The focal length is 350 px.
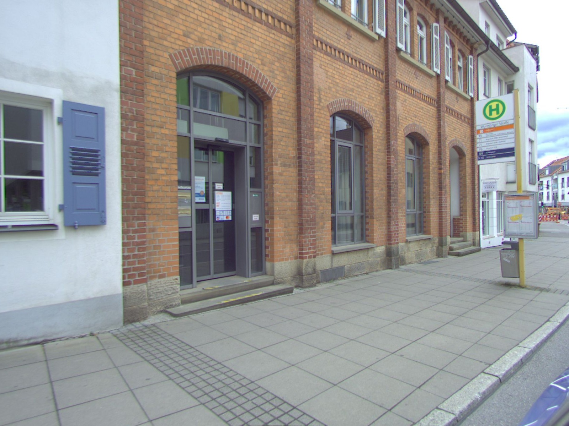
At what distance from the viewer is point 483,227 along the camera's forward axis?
49.1ft

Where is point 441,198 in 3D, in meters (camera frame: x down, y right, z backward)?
(-0.45, 5.21, -11.79)

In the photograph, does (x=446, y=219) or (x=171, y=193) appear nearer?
(x=171, y=193)

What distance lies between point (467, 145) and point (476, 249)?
3.86 metres

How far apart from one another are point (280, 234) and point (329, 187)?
2556 millimetres

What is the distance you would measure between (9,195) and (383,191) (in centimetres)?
778

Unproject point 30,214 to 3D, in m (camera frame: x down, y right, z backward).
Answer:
(0.02, -2.75, -3.78)

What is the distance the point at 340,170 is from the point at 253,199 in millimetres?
3336

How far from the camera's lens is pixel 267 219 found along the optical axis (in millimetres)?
6571

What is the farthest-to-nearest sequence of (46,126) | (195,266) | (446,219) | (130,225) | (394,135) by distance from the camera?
(446,219) → (394,135) → (195,266) → (130,225) → (46,126)

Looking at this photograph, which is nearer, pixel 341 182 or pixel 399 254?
pixel 341 182

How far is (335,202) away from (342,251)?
1096 mm

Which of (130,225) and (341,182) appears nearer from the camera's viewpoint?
(130,225)

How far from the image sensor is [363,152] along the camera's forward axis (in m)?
8.97

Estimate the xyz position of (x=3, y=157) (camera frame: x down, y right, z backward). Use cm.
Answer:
(-56, -293, -362)

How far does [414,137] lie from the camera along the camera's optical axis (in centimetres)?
1130

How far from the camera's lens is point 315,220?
703 centimetres

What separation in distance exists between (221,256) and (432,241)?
6858 millimetres

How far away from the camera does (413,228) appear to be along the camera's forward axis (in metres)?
11.7

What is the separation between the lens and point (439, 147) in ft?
38.7

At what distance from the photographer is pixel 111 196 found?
4.20 metres

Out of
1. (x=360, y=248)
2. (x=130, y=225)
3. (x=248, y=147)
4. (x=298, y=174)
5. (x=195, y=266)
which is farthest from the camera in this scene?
(x=360, y=248)

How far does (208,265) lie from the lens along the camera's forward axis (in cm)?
748
